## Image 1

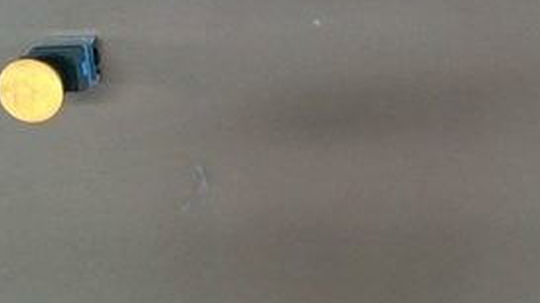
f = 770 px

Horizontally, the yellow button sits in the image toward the left.
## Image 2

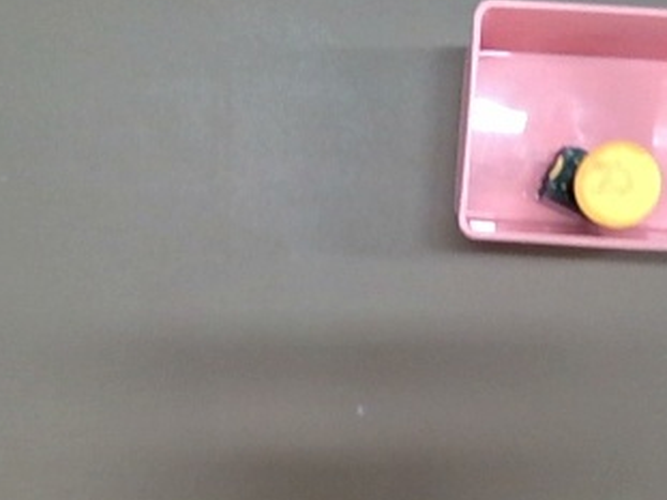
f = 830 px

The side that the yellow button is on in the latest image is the right.
